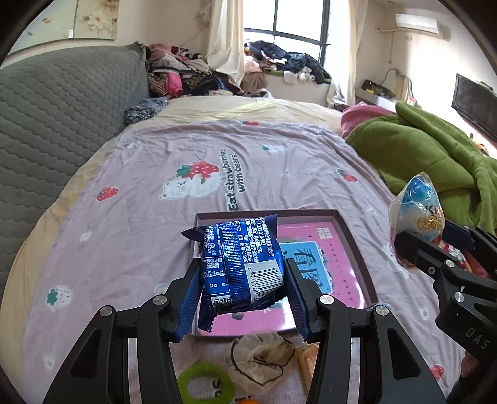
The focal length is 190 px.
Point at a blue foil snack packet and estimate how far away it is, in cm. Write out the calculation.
Pixel: (240, 253)
Edges: (228, 221), (244, 311)
Size in the image = √((244 - 228)² + (311 - 221)²) = 91 px
Real size ≈ 5.4 cm
Depth = focal length · real size / size in the image = 190 · 5.4 / 91 = 11.3 cm
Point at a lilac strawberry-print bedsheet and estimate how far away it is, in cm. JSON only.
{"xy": [118, 251], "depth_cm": 30.5}
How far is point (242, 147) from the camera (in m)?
0.605
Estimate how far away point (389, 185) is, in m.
0.518
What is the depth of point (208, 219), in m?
0.370
